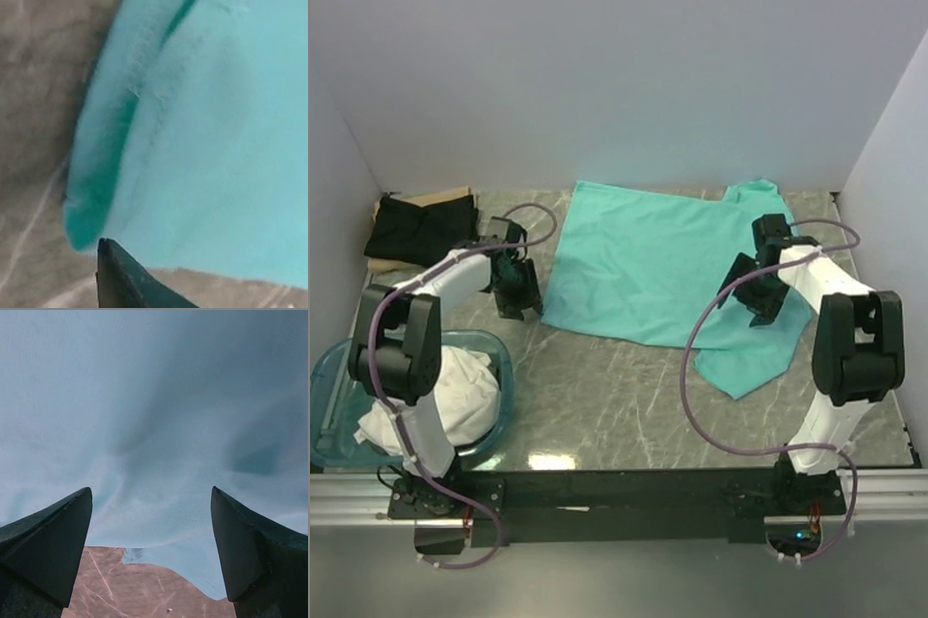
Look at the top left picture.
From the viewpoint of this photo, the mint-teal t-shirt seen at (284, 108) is 18.9 cm away.
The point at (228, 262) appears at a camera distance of 22.1 cm.
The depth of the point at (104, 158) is 16.5 cm.
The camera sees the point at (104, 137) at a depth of 16.2 cm.
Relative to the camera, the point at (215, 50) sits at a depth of 16.5 cm.
